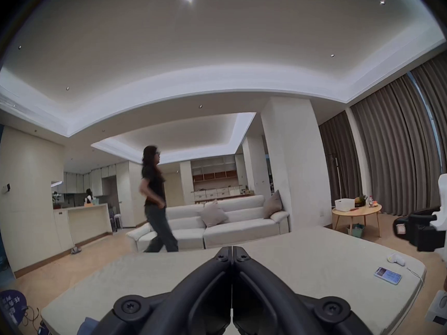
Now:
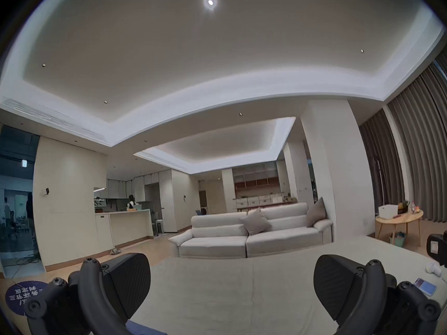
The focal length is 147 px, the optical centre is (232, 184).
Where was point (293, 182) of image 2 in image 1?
[251, 175]
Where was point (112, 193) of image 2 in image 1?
[69, 187]
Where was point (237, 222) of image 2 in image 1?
[194, 214]
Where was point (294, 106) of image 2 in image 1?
[255, 102]
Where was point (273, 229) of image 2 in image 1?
[230, 221]
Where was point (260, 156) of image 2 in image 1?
[219, 150]
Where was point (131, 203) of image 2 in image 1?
[88, 197]
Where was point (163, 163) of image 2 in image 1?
[121, 155]
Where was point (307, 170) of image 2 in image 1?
[264, 164]
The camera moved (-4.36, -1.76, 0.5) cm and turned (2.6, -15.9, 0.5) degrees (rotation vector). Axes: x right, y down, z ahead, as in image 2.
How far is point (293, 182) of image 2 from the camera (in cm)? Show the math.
In image 1: (251, 175)
Lens distortion: small
Without the rotation = (251, 175) rotated by (-2.6, 15.9, -0.5) degrees = (295, 181)
Parallax in x = 295 - 293 = 2 px, too small to triangulate
Depth ≈ 397.2 cm
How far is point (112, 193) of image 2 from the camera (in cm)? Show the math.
In image 1: (69, 187)
Lens distortion: too large to triangulate
Depth ≈ 487.8 cm
